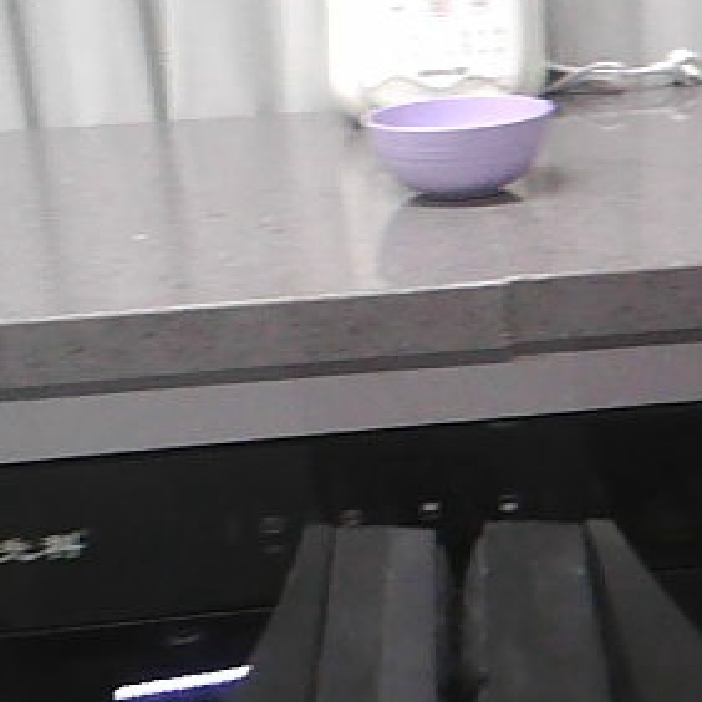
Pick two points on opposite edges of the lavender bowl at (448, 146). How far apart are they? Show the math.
Physical size ≈ 11.4 cm
Edge pixels: (374, 146), (538, 146)
Size in pixels = 538 - 374 = 164 px
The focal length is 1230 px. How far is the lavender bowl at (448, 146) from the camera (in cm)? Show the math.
Depth = focal length · physical size / size in pixels = 1230 · 11.4 / 164 = 85.5 cm
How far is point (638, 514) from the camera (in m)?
0.747
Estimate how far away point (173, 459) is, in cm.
72.5
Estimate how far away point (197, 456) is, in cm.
72.6
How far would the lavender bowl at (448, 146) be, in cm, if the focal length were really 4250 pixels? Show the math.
Depth = focal length · physical size / size in pixels = 4250 · 11.4 / 164 = 295.4 cm
